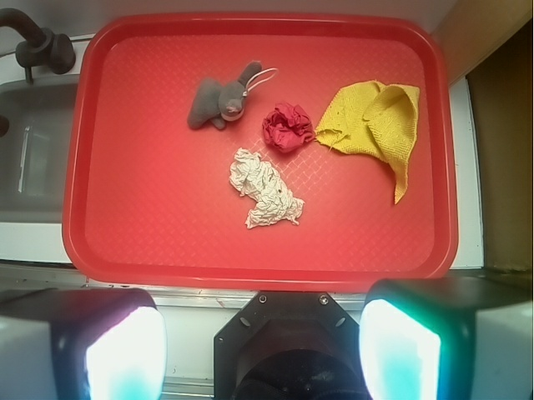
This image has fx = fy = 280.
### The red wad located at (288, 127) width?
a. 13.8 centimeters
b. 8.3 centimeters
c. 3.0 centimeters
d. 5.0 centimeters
d. 5.0 centimeters

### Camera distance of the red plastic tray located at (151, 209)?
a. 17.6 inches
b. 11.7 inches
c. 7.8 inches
b. 11.7 inches

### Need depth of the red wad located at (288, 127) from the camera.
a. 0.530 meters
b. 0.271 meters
b. 0.271 meters

